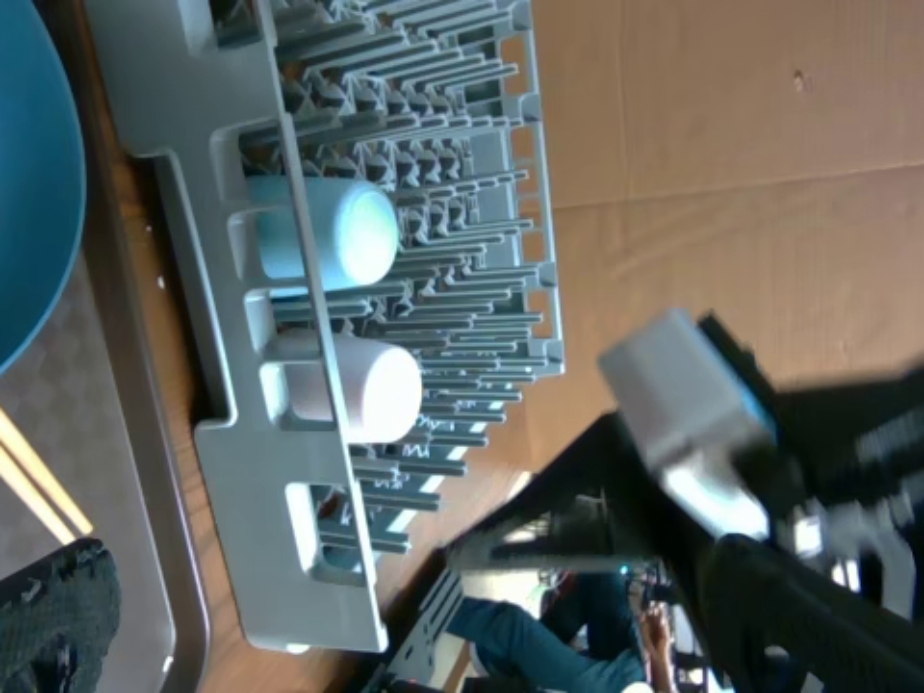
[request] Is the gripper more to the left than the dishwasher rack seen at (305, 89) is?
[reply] no
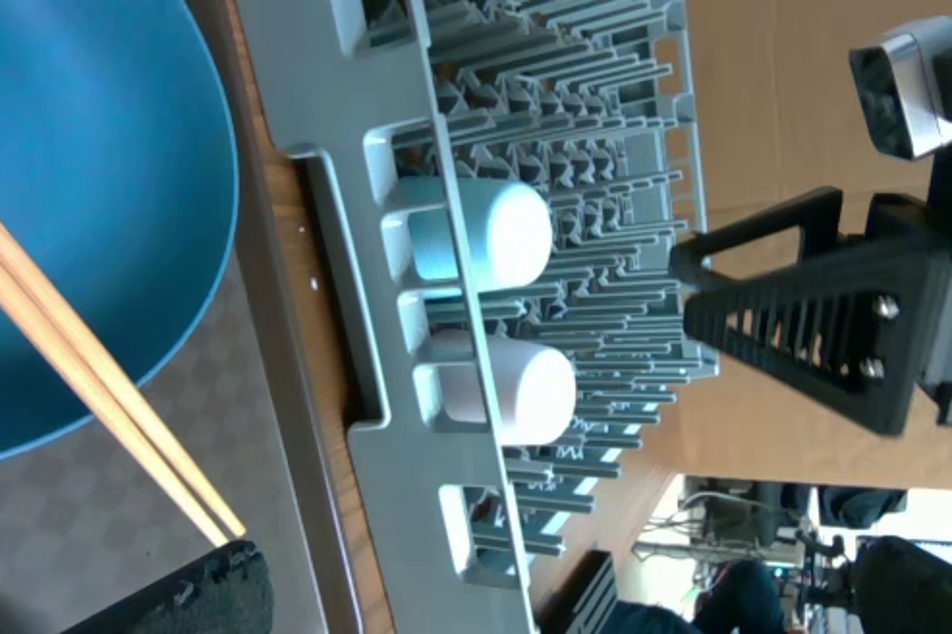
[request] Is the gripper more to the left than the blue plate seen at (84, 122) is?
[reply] no
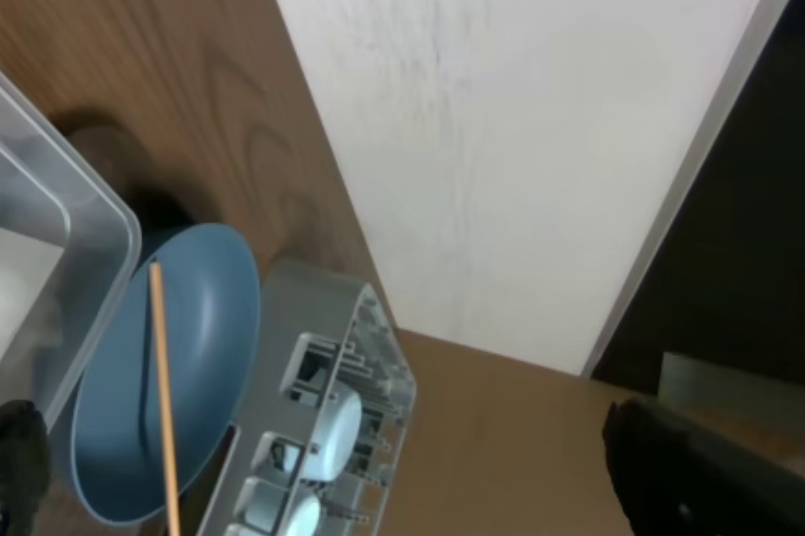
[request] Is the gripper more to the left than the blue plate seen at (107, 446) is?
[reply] no
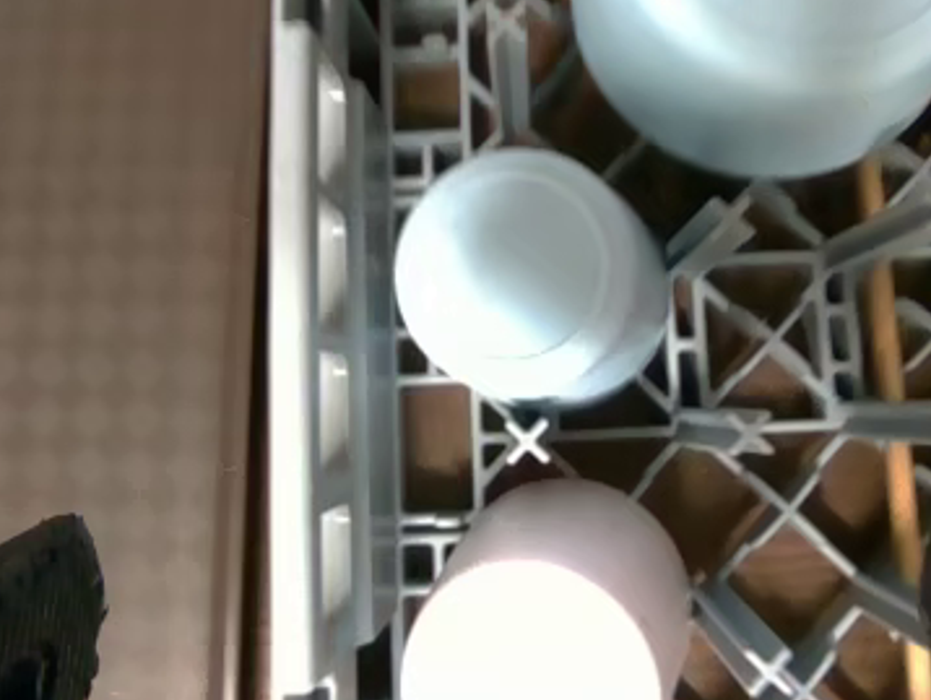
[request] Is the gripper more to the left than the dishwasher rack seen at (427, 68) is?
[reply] no
